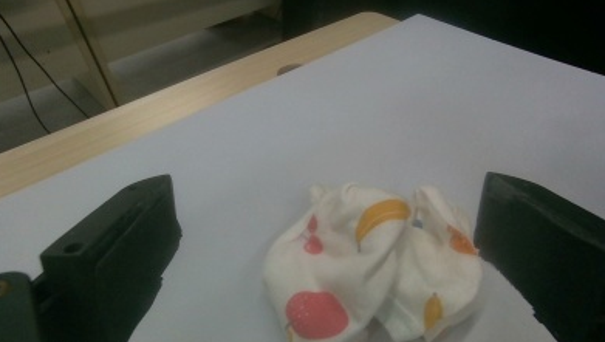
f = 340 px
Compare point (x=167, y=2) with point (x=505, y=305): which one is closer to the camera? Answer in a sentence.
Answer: The nearer one is point (x=505, y=305).
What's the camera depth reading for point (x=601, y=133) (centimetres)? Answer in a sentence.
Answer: The camera is 34.1 cm from point (x=601, y=133).
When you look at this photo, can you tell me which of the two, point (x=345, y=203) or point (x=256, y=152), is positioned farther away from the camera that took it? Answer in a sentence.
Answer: Point (x=256, y=152) is the more distant one.
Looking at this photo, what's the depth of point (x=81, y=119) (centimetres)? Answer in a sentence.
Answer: The depth is 128.1 cm.
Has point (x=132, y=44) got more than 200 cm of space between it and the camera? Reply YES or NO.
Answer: NO
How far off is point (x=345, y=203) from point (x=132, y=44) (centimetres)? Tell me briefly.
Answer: Around 144.0 cm, point to point.
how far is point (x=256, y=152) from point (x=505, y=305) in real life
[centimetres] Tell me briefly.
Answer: Close to 22.5 cm.
